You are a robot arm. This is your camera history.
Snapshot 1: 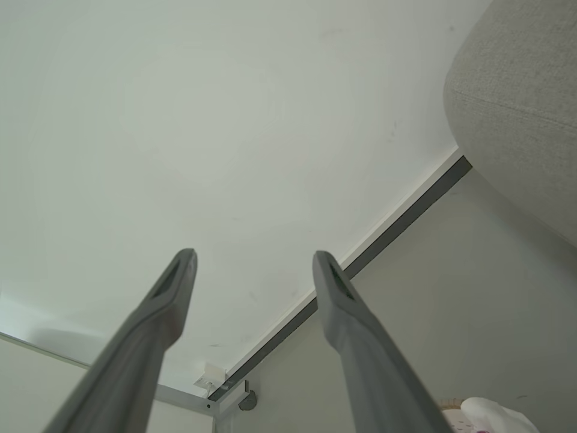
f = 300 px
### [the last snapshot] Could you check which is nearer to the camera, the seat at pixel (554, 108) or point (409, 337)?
seat at pixel (554, 108)

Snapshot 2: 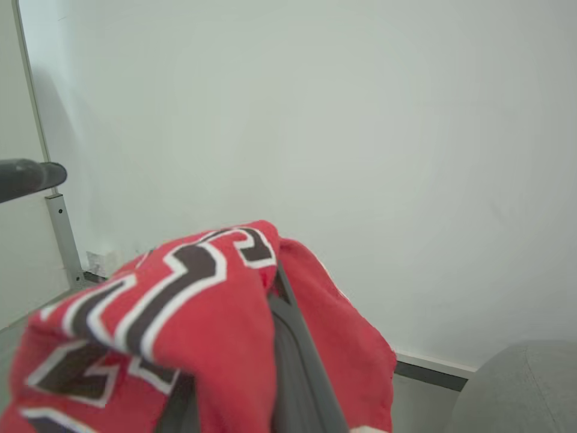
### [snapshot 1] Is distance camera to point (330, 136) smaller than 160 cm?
yes

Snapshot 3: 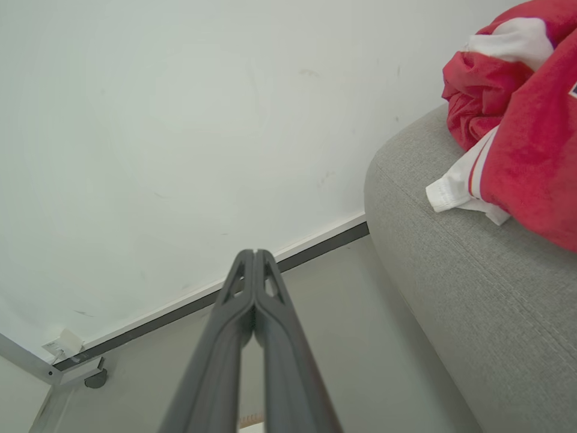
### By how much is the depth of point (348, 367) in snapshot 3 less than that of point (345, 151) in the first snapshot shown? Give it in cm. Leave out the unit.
10.4

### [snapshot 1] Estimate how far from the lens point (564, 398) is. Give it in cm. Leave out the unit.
38.3

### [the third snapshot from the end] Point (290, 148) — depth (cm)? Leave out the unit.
64.7

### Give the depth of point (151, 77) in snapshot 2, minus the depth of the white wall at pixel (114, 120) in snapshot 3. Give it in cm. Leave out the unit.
10.5

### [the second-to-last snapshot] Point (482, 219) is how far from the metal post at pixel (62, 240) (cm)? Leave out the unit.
102.8

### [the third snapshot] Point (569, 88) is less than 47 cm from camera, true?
yes

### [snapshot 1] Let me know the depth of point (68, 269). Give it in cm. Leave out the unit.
74.9

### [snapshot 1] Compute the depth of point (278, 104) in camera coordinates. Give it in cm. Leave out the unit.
60.0

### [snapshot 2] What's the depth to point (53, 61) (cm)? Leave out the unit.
77.4

